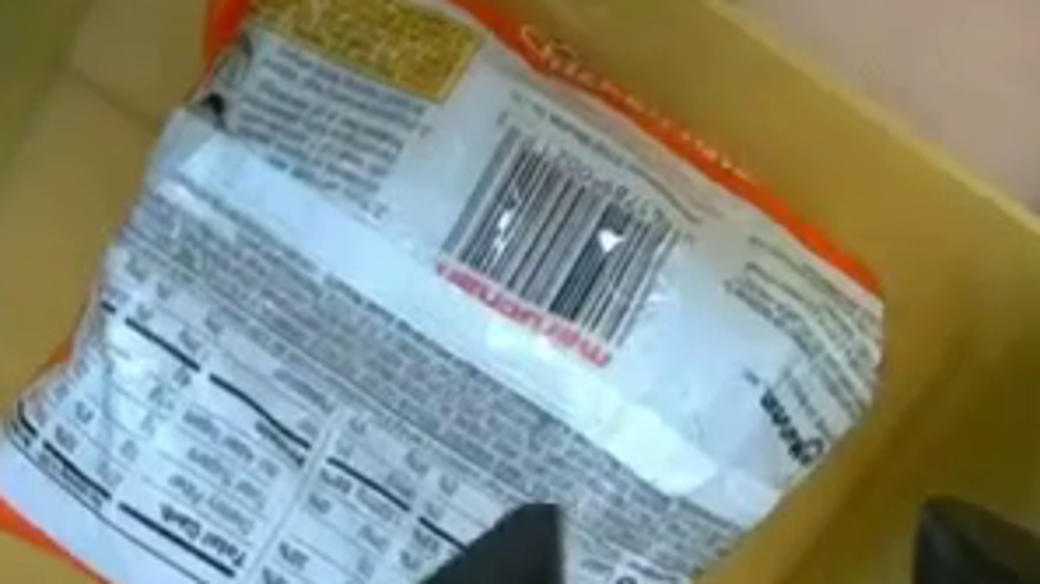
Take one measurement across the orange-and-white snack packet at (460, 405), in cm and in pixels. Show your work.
Physical span ≈ 10.5 cm
Opposite edges: (132, 214), (716, 554)
Apparent span = √((716 - 132)² + (554 - 214)²) = 676 px
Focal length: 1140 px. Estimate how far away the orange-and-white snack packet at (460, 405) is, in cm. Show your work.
Distance = focal length × physical span / apparent span = 1140 × 10.5 / 676 = 17.7 cm
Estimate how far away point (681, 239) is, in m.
0.18
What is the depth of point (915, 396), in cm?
21.9
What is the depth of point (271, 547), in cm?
18.0
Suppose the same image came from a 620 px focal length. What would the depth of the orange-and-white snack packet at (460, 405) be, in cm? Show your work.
Distance = focal length × physical span / apparent span = 620 × 10.5 / 676 = 9.6 cm
